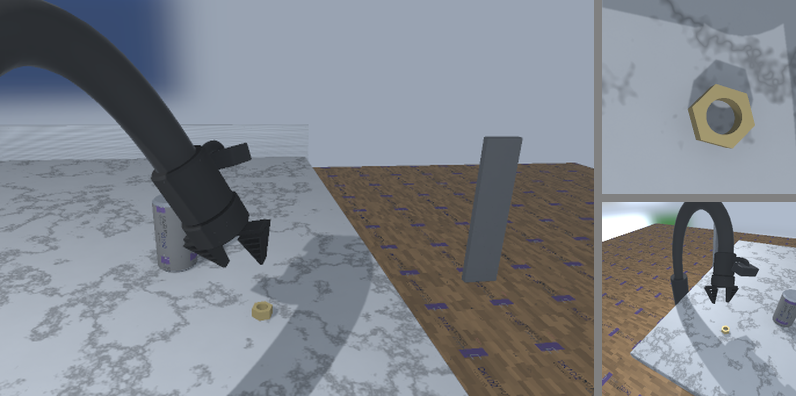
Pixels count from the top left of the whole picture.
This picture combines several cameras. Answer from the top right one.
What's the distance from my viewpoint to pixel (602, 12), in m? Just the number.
0.207
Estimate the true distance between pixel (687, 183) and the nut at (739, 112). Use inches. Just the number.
1.6
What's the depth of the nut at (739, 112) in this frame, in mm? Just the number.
203
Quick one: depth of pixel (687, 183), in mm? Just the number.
206
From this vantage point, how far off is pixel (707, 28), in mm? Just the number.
214
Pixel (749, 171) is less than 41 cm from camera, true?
Yep
